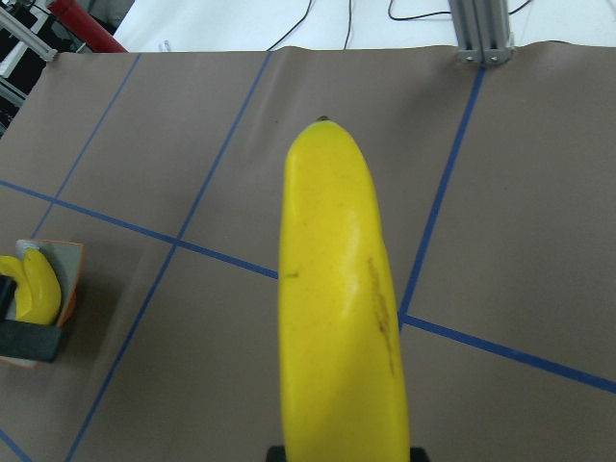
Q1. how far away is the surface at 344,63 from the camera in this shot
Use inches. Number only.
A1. 28.9

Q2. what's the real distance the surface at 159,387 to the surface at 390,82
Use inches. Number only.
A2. 22.2

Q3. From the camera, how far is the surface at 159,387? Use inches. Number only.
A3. 24.9

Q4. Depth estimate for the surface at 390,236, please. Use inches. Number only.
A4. 22.4

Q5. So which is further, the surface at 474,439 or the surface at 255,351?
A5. surface at 255,351

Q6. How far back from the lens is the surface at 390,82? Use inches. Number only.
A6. 26.5

